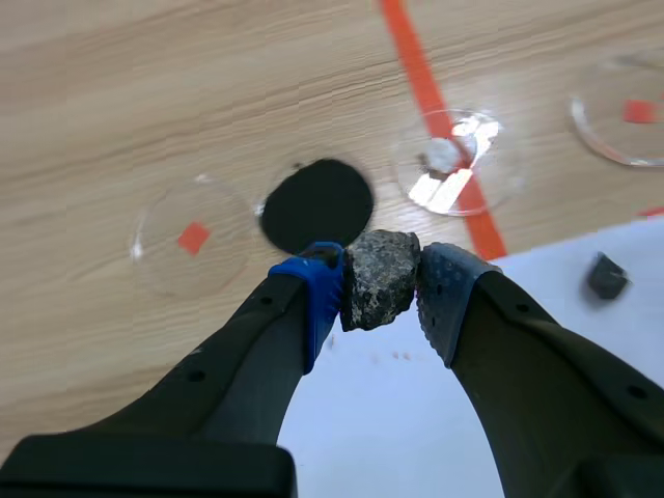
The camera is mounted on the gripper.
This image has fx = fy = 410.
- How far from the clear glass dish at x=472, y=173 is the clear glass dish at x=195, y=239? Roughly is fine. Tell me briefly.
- Straight line: 0.21m.
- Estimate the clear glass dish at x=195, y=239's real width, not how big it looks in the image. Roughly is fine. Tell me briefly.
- Looks like 0.09m.
